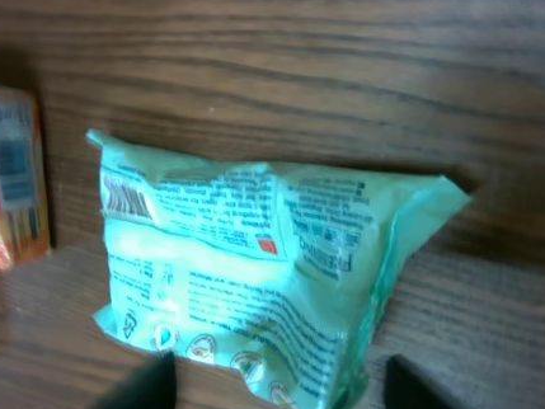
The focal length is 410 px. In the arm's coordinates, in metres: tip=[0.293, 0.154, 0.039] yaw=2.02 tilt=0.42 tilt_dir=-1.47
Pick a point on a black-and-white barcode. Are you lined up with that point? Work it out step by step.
Black-and-white barcode: pixel (127, 200)
Going straight down, the gripper lands at: (302, 345)
Offset right in the image ≈ -0.069 m
Offset up in the image ≈ 0.029 m
Image right, in the arm's axes = (cos(yaw), sin(yaw)) = (cos(2.02), sin(2.02)) = (-0.434, 0.901)
Image up, in the arm's axes = (-sin(yaw), cos(yaw)) = (-0.901, -0.434)
Move = offset right × image right + offset up × image up = -0.069 × (-0.434, 0.901) + 0.029 × (-0.901, -0.434) = (0.004, -0.075) m
Target = tip + move = (0.293, 0.154) + (0.004, -0.075) = (0.297, 0.079) m
Distance to move = √(0.004² + (-0.075)²) = 0.075 m
Lined up (within 0.02 m)? 0.075 ≥ 0.02, so no
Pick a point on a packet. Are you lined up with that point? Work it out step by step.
Packet: pixel (259, 249)
Going straight down, the gripper lands at: (302, 345)
Offset right in the image ≈ -0.017 m
Offset up in the image ≈ 0.020 m
Image right, in the arm's axes = (cos(yaw), sin(yaw)) = (cos(2.02), sin(2.02)) = (-0.434, 0.901)
Image up, in the arm's axes = (-sin(yaw), cos(yaw)) = (-0.901, -0.434)
Move = offset right × image right + offset up × image up = -0.017 × (-0.434, 0.901) + 0.020 × (-0.901, -0.434) = (-0.011, -0.024) m
Target = tip + move = (0.293, 0.154) + (-0.011, -0.024) = (0.282, 0.130) m
Distance to move = √((-0.011)² + (-0.024)²) = 0.026 m
Lined up (within 0.02 m)? 0.026 ≥ 0.02, so no
